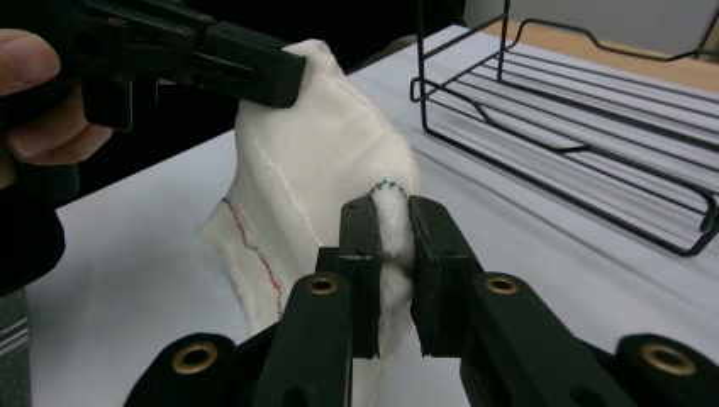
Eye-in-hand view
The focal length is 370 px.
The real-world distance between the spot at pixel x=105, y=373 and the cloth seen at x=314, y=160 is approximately 0.171 metres.
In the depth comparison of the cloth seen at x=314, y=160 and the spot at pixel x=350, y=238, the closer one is the spot at pixel x=350, y=238.
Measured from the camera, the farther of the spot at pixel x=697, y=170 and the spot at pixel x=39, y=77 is the spot at pixel x=697, y=170.
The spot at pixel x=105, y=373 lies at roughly 0.201 metres from the camera.
